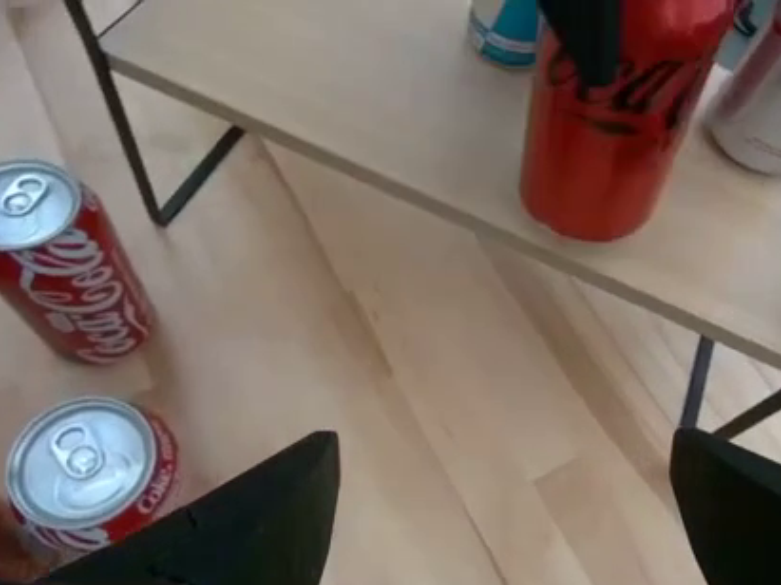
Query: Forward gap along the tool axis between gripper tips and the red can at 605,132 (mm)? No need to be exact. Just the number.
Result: 161
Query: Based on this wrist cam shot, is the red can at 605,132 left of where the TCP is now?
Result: no
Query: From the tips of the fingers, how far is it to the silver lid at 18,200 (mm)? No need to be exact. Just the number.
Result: 299
